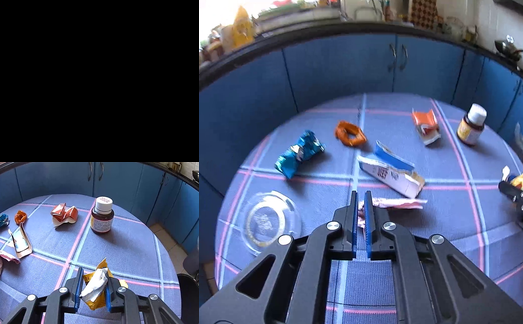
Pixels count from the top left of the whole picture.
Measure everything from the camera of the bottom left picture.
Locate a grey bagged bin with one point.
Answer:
(195, 262)

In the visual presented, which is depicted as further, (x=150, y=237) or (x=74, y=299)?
(x=150, y=237)

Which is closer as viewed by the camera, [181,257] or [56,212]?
[56,212]

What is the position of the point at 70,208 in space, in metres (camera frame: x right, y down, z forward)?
(-0.065, -0.079, 0.227)

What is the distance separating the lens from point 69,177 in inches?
16.13

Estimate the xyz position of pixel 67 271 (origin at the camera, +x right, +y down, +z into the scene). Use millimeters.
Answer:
(-49, 45, 156)

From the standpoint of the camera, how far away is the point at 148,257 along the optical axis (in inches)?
7.47

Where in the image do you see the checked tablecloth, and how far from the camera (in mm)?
(126, 250), 196 mm

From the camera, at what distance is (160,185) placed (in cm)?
77.0

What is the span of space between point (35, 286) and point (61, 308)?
10.4 cm

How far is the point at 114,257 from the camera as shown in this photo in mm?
183

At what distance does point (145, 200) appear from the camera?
2.711 feet

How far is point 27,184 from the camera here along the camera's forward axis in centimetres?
32.4

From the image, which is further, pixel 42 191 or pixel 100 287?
pixel 42 191

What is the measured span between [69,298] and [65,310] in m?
0.01

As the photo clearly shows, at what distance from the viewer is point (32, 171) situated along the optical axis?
0.967ft

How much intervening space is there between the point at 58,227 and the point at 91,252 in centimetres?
9.6

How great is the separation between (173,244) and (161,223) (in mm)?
353

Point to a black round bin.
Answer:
(189, 298)

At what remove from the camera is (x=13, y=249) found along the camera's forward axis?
0.17 meters

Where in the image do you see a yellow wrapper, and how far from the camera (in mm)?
[100,301], 89 mm

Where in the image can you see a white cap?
[103,205]
